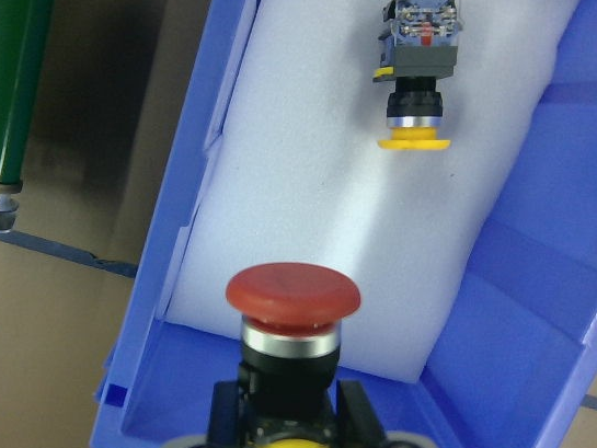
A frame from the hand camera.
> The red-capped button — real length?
Approximately 3.8 centimeters.
